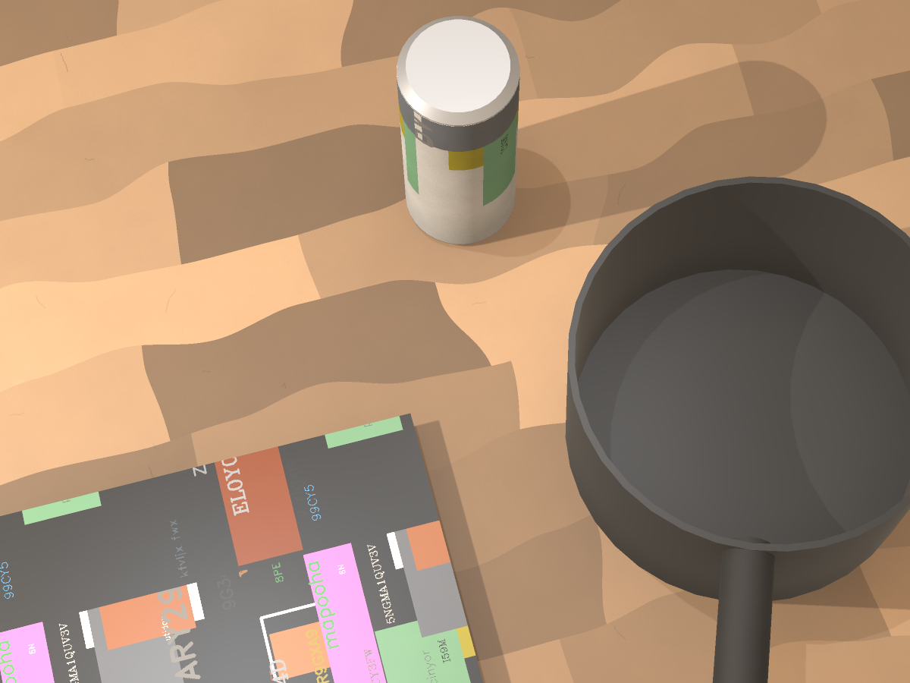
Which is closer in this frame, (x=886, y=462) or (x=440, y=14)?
(x=886, y=462)

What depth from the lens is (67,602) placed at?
0.954 m

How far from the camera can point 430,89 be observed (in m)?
0.910

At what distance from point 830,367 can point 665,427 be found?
0.084m

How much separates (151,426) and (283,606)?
113mm

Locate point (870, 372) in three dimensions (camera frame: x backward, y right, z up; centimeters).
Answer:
(-100.0, 19.4, -1.5)

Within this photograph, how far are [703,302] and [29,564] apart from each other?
335mm

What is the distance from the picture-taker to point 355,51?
1069mm

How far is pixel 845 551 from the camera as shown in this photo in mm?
900

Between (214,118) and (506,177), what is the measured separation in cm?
16.5

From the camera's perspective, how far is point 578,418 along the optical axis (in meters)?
0.903

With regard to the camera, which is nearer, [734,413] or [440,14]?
[734,413]

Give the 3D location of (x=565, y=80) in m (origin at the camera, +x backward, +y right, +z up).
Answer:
(-1.062, 0.055, 0.130)

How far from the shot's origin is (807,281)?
101.4 centimetres

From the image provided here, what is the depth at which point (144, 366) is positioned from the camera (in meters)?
1.009

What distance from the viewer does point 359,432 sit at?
0.981 metres

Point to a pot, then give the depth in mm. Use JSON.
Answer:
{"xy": [745, 396], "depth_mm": 996}

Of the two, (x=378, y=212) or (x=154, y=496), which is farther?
(x=378, y=212)
